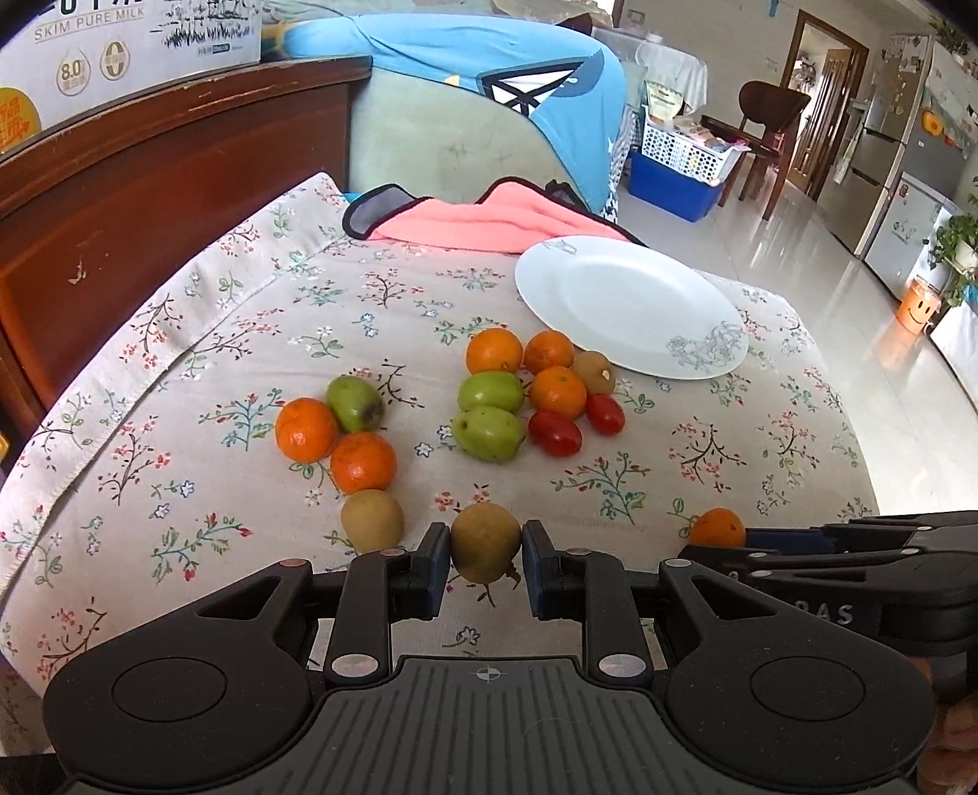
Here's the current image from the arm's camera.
### Considering only the image's vertical axis, to reach the green fruit located at <487, 432>, which way does the white plate located at <626, 302> need to move?
Down

### With the green fruit located at <487, 432> as the destination, does the kiwi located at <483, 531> travel closer to the camera or farther from the camera?
Farther

### With respect to the white plate located at <626, 302>, what is the relative position of the kiwi located at <483, 531> along the camera's left/right, up/down and forward/back axes?
117 mm to the left, then 136 mm down, then 223 mm back

### In terms of width, is the green fruit located at <487, 432> larger than 16 mm?
Yes

